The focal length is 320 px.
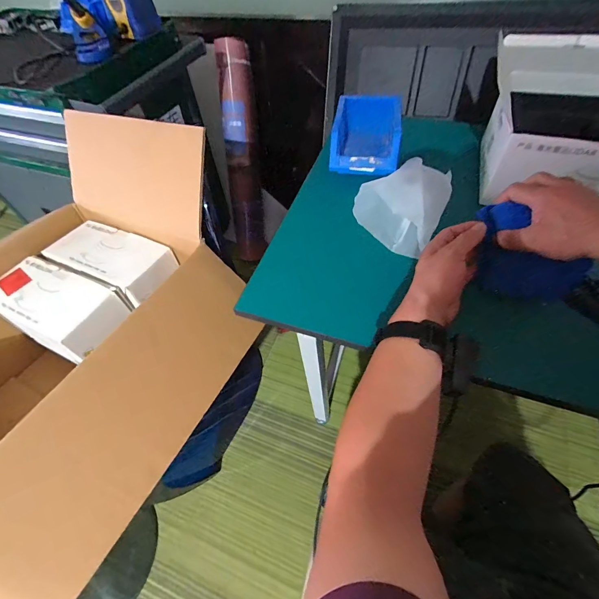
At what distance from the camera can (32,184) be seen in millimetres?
1039

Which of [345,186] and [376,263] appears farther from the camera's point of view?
[345,186]

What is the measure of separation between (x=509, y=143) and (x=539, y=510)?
54.7cm

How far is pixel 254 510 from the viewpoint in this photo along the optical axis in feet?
3.018

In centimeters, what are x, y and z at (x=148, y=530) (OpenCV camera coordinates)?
(-41.9, 64.0, 89.2)

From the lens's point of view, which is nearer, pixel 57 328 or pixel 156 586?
pixel 57 328

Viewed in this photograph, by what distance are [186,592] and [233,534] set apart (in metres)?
0.163

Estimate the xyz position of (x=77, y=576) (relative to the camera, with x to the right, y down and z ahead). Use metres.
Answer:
(-0.272, 0.339, 0.393)

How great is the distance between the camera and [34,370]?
730 mm

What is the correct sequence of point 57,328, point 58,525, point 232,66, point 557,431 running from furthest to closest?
point 232,66 > point 557,431 > point 57,328 > point 58,525

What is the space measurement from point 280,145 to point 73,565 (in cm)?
124.1

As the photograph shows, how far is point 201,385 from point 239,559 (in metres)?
0.648

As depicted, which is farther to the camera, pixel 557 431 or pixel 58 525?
pixel 557 431

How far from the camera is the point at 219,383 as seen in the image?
1.788 ft

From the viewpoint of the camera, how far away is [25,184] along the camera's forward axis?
1044mm

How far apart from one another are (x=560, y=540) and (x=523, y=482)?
0.076 meters

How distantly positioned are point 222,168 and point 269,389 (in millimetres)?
858

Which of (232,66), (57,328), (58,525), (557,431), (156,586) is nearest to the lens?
(58,525)

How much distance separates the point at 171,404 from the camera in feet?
1.633

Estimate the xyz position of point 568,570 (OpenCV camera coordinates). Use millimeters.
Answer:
(369, 372, 441)

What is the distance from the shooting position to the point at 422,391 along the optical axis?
1.050 ft

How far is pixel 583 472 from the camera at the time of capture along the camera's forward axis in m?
0.886

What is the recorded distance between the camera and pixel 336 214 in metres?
0.560
